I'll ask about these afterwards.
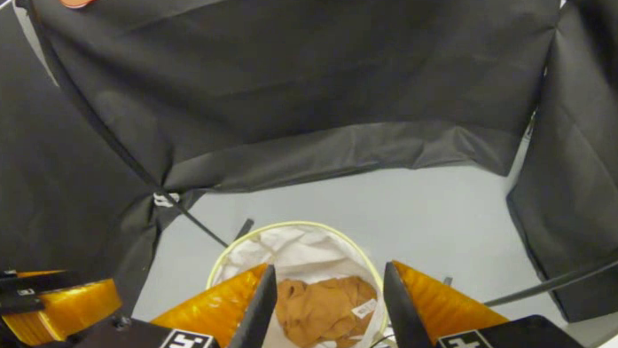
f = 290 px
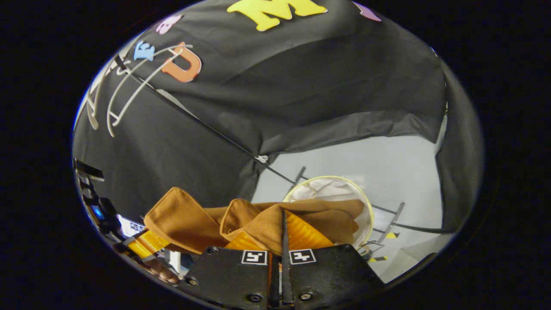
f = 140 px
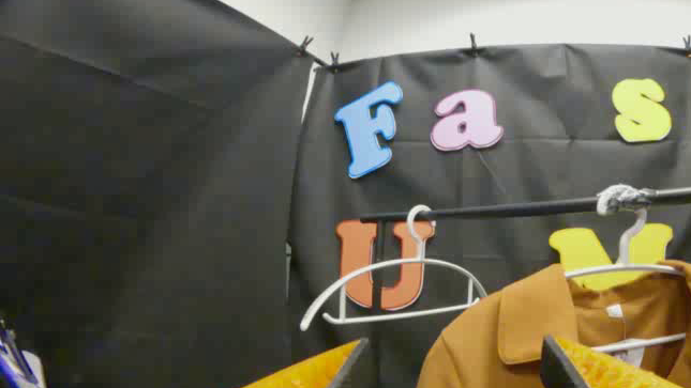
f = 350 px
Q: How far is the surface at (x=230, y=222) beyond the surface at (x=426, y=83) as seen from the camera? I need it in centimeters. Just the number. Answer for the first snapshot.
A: 30.1
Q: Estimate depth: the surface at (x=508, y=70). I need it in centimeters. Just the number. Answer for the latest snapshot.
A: 90.3
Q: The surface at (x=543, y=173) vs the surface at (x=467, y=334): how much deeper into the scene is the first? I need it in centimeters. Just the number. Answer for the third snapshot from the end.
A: 66.8
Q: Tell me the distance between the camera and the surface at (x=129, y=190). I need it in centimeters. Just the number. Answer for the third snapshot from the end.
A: 79.4
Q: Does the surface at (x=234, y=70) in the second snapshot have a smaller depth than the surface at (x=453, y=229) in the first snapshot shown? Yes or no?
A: yes
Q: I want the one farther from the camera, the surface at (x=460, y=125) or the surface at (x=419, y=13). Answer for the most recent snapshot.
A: surface at (x=419, y=13)
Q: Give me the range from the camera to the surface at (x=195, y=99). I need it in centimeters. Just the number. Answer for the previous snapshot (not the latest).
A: 71.1
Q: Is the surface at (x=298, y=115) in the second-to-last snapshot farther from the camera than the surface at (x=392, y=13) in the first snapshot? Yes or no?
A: yes
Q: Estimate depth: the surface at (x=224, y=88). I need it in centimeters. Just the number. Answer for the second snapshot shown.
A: 64.3
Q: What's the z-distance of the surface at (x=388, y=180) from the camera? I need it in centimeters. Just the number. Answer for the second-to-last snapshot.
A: 70.4
